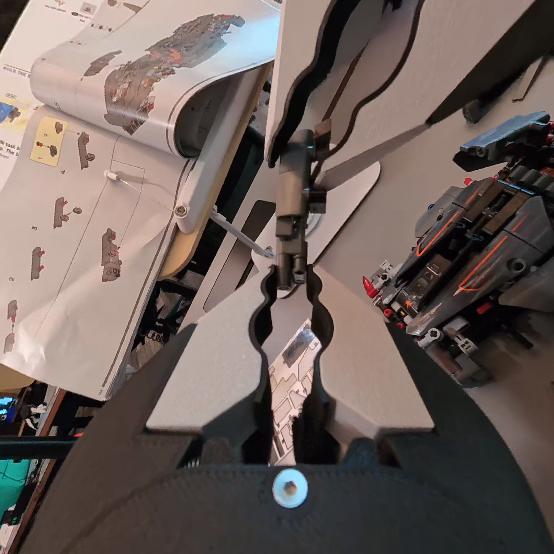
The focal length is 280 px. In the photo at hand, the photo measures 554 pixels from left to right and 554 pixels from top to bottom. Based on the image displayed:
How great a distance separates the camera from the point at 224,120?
0.287 m

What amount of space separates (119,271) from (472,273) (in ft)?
0.975

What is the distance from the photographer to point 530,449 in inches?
6.04

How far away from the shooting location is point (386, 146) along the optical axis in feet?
0.368

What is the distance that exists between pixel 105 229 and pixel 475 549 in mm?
336

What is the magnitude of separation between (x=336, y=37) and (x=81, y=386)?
31.8 centimetres

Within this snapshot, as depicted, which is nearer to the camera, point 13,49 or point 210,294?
point 13,49

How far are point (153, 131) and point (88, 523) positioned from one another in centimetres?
27.6

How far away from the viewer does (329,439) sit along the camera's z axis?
0.242m

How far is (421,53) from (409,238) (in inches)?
8.15

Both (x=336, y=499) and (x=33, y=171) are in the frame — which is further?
(x=33, y=171)

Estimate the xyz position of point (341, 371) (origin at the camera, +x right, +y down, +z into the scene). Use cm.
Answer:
(1.8, 2.6, 7.4)

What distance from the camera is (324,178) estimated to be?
132mm

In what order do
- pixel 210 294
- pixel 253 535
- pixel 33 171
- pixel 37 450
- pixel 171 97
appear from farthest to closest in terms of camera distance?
pixel 37 450
pixel 210 294
pixel 33 171
pixel 171 97
pixel 253 535

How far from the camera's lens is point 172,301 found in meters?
2.692

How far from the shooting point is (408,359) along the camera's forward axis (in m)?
0.077

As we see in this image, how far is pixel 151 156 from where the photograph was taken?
29.4 cm

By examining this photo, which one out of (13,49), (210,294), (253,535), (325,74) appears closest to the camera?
(253,535)

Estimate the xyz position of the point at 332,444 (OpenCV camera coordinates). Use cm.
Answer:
(5.1, 15.1, 23.5)

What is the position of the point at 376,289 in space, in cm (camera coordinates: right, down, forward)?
(8.4, 1.1, 22.5)

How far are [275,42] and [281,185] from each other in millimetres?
231

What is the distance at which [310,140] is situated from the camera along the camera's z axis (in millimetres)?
140
